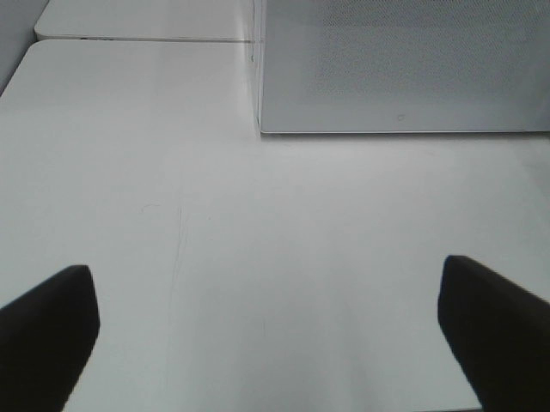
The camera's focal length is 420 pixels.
measured fingertip distance to the microwave at pixel (405, 61) (inches):
16
